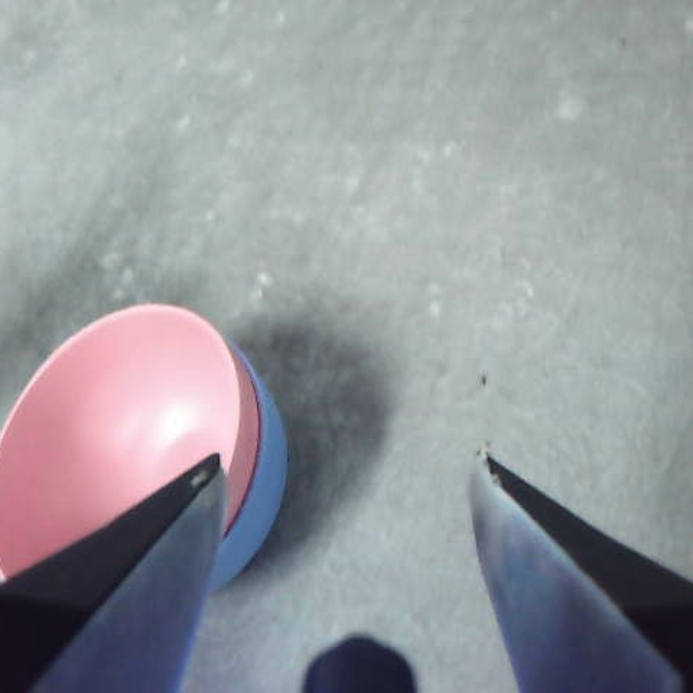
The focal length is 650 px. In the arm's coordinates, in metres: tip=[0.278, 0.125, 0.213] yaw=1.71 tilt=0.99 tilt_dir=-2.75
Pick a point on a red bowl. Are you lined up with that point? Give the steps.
Red bowl: at (109, 425)
Where the gripper would land if lowered straight down: (503, 632)
Gap right in the image ≈ -0.197 m
Gap up in the image ≈ 0.107 m
Image right, in the arm's axes = (cos(yaw), sin(yaw)) = (cos(1.71), sin(1.71)) = (-0.139, 0.990)
Image up, in the arm's axes = (-sin(yaw), cos(yaw)) = (-0.990, -0.139)
Move = gap right · image right + gap up · image up = -0.197 · (-0.139, 0.990) + 0.107 · (-0.990, -0.139) = (-0.079, -0.210) m
Target = tip + move = (0.278, 0.125) + (-0.079, -0.210) = (0.199, -0.085) m
Distance to move = √((-0.079)² + (-0.210)²) = 0.224 m
Lined up (within 0.02 m)? 0.224 ≥ 0.02, so no
